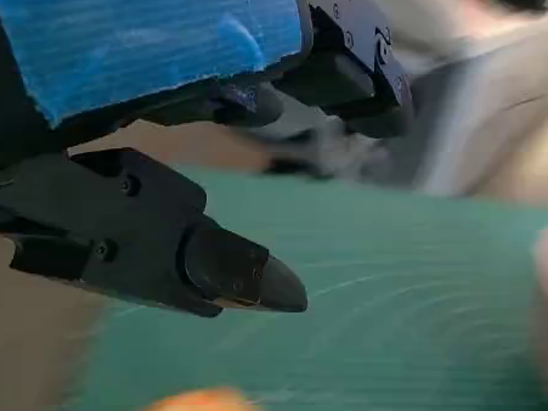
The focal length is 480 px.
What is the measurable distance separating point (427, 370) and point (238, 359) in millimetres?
126

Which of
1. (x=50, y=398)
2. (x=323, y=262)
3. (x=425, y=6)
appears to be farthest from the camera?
(x=425, y=6)

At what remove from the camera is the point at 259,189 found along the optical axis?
19.05 inches

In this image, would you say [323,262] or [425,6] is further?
[425,6]

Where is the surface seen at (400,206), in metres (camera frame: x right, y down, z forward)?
(0.135, 0.001, 0.498)

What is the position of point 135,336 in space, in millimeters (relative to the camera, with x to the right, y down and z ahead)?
(-86, 82, 308)

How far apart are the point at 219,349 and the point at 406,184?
0.958 meters

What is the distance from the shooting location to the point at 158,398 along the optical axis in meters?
0.273

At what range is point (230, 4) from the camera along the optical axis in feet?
0.210

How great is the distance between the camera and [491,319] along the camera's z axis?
366mm

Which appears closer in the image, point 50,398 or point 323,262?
point 50,398

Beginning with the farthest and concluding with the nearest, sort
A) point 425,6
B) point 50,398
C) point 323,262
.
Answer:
point 425,6 > point 323,262 > point 50,398

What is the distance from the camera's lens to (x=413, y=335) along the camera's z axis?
0.340 m

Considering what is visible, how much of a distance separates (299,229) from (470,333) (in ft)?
0.554

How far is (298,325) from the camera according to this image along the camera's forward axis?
0.334 meters

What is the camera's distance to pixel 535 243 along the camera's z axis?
47.6 centimetres

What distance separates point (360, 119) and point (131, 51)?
3.16 inches

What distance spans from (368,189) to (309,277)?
0.178 m

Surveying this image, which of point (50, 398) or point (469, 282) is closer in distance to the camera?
point (50, 398)

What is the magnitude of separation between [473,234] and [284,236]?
0.200 m

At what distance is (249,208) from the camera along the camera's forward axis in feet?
1.479

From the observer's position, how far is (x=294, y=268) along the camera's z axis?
386 millimetres

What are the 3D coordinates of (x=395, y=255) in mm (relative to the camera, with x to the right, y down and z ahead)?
(109, 45, 421)
